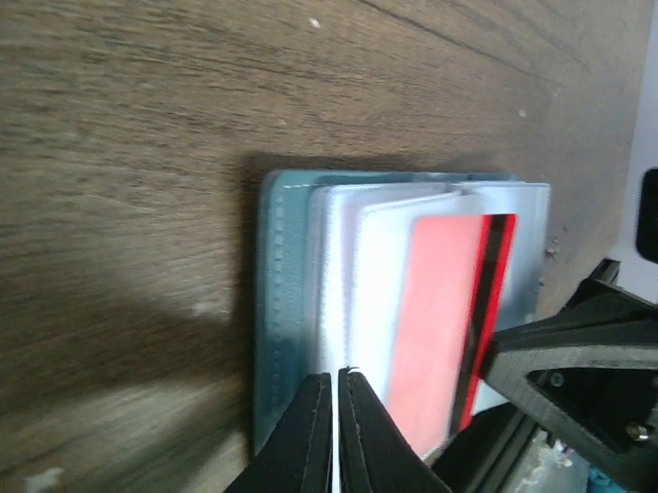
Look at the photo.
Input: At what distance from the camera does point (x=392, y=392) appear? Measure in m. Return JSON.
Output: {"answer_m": 0.117}
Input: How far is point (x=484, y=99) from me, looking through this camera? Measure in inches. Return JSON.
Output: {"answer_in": 6.6}
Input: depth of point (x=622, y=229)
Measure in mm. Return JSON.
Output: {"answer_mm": 618}
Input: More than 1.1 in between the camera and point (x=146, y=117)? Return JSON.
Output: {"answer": true}
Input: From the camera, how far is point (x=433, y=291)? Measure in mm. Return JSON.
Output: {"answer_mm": 120}
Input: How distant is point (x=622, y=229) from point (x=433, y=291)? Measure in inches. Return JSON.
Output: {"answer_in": 25.7}
